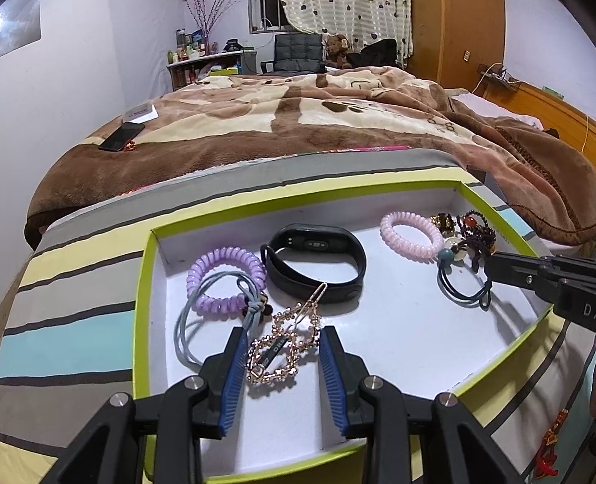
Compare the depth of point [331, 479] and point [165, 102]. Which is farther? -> Point [165, 102], I'd say.
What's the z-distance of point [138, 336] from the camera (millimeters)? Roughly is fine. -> I'd estimate 97 mm.
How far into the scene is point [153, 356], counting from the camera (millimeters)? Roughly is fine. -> Estimated at 104 mm.
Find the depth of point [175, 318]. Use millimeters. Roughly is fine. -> Approximately 138 mm.
